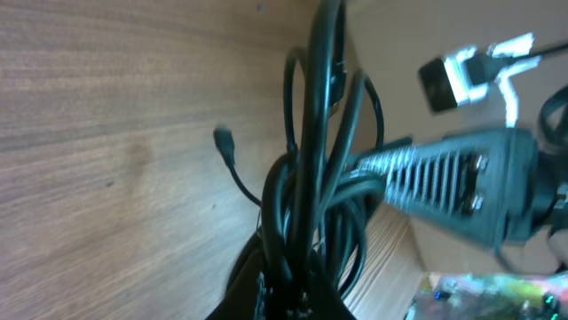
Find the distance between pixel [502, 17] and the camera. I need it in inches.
The depth is 23.3 inches.
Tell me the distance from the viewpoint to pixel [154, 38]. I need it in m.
It's 0.366 metres away.
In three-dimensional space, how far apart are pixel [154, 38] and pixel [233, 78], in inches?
That's roughly 4.9 inches.
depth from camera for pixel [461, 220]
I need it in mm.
The depth is 154 millimetres.
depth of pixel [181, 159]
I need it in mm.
I'd say 359 millimetres.
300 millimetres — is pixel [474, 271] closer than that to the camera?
Nope.
